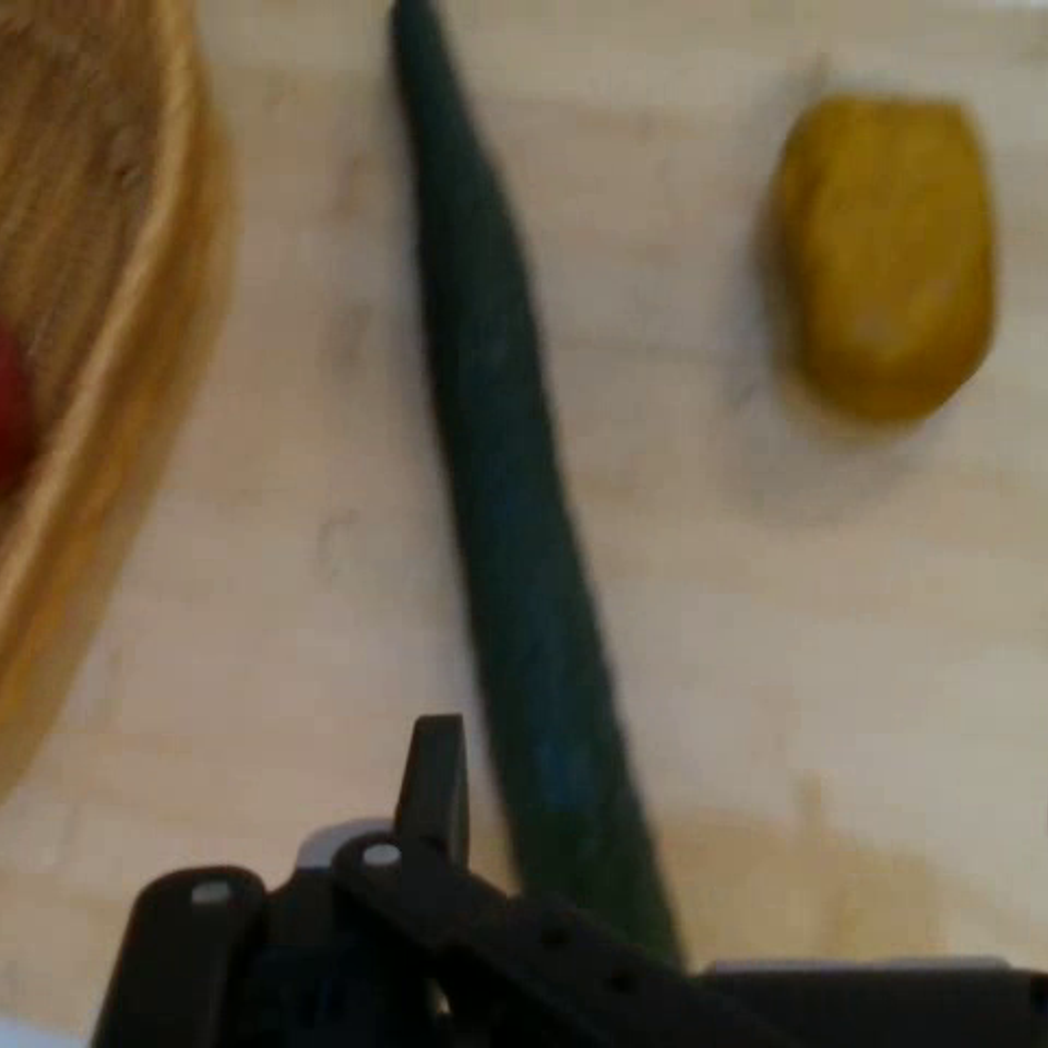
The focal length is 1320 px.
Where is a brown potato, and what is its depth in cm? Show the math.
Pixel: (885, 252)
Edges: (874, 95), (889, 429)
Size in pixels = √((889 − 874)² + (429 − 95)²) = 334 px
True size ≈ 9.3 cm
Depth = focal length × true size ÷ size in pixels = 1320 × 9.3 ÷ 334 = 36.8 cm
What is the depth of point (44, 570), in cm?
40.0
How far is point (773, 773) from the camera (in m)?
0.388
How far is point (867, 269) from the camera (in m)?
0.350
